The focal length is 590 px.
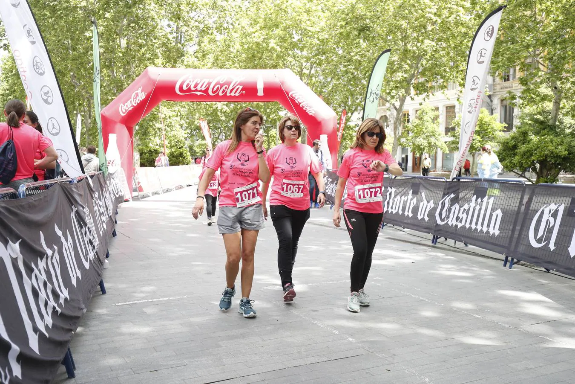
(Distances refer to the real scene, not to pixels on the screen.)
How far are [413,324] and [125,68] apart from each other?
29923 millimetres

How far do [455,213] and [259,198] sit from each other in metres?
5.14

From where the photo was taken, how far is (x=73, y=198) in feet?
18.0

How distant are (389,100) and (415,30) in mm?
5029

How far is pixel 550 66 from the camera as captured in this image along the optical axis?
29.3m

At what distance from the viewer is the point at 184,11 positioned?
3044cm

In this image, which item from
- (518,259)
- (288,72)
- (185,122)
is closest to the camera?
(518,259)

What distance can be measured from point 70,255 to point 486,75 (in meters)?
8.46

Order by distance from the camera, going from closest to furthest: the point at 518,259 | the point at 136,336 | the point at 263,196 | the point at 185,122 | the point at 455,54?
the point at 136,336, the point at 263,196, the point at 518,259, the point at 455,54, the point at 185,122

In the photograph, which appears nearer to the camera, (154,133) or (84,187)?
(84,187)

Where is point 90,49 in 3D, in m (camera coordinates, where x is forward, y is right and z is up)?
(32.53, -10.93, 7.91)

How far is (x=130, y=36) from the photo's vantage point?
3153 centimetres

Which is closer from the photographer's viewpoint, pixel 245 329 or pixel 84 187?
pixel 245 329

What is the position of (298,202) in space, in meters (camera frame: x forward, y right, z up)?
(6.17, 0.12, -0.11)

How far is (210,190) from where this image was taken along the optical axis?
12703 millimetres

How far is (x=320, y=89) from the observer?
39.2 meters

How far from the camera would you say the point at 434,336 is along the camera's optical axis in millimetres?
4891

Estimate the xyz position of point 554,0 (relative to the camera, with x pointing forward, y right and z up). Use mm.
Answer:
(23922, 10908, 7797)

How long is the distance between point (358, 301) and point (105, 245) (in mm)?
3599

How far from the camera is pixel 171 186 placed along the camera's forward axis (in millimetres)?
27578

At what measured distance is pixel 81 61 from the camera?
109 ft

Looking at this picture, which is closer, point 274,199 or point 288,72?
point 274,199

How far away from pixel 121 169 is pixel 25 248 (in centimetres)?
1525
